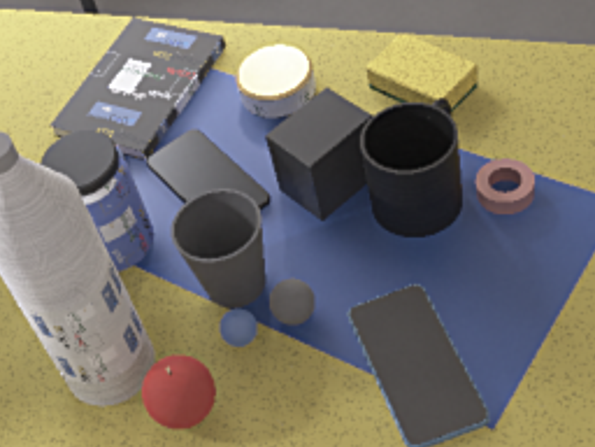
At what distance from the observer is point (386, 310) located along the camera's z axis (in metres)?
1.04

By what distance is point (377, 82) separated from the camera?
1.22 m

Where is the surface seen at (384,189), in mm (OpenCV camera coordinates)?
(81, -31, 1056)

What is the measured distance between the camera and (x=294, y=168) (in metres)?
1.10

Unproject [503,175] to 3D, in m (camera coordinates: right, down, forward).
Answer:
(0.201, -0.047, 1.121)

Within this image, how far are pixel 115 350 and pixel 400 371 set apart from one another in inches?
9.93

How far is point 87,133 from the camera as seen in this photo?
42.19 inches

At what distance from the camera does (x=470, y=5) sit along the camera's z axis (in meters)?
2.24

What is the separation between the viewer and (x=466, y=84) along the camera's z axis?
3.901 ft

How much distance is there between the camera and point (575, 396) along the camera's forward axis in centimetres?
96.9

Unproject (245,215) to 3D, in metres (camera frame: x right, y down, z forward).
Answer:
(-0.049, -0.008, 1.063)

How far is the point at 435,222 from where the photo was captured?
3.559 ft

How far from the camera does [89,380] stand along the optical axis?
100.0cm
